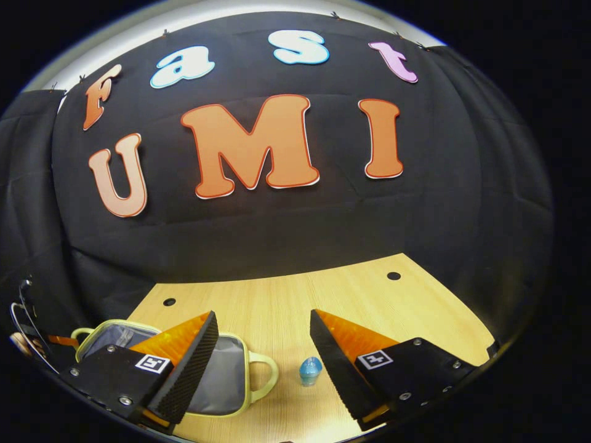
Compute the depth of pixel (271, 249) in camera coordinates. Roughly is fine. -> Around 26 inches
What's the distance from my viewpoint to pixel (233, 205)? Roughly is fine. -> Around 23 inches
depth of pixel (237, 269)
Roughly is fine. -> Around 27 inches
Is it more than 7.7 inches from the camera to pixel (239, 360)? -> Yes
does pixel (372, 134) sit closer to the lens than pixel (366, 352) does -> No
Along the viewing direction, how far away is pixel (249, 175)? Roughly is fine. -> Around 21 inches
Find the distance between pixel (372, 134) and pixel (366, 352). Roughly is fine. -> Around 25 inches
